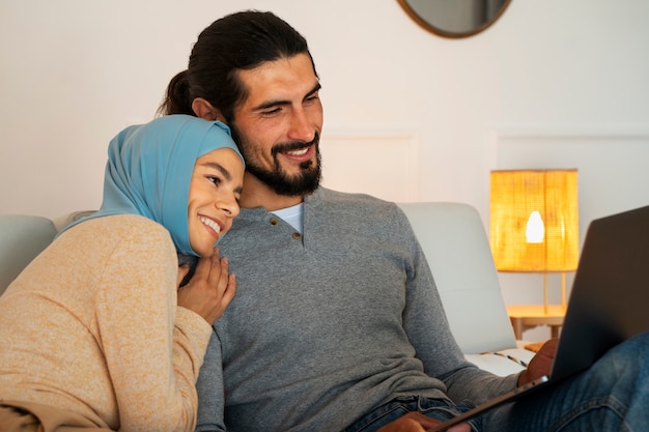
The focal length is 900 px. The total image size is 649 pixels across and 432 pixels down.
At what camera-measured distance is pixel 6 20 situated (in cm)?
313

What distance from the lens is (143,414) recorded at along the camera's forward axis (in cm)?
128

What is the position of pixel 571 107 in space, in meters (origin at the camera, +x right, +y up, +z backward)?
(0.97, 0.43, -3.55)

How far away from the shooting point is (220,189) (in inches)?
63.4

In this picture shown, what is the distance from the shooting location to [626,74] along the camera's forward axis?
3590 millimetres

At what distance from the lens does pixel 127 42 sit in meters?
3.21

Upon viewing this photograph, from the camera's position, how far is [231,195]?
1607 millimetres

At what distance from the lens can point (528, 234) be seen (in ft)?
10.2

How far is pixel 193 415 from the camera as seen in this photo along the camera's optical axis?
136 centimetres

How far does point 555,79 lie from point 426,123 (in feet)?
1.82

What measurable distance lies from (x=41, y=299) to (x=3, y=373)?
0.12 meters

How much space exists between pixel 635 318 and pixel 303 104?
0.84 meters

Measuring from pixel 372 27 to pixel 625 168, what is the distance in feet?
3.80

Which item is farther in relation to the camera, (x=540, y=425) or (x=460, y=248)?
(x=460, y=248)

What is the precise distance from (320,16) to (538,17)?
0.86m

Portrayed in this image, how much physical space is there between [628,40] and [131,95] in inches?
76.8

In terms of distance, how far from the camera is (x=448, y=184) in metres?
3.47

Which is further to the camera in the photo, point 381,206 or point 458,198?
point 458,198

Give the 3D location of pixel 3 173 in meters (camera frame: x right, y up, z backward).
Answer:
(-1.12, 0.15, -3.15)

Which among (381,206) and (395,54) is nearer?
(381,206)

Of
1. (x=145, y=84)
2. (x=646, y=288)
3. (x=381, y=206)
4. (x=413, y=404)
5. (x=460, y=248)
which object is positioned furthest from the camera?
(x=145, y=84)

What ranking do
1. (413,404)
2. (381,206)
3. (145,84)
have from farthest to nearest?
(145,84), (381,206), (413,404)

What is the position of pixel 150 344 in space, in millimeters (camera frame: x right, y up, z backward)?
(-245, -182, -1277)
